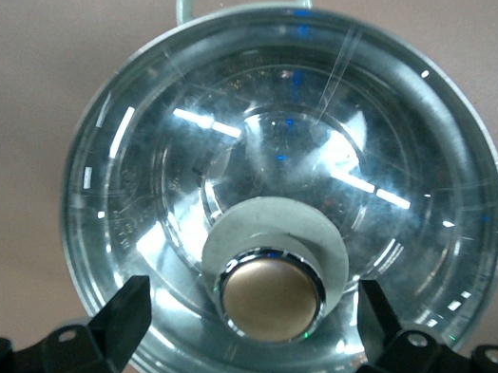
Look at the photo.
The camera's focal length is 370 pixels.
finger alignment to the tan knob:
Right: 0.7cm / up: 1.3cm.
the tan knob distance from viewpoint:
14.0cm.
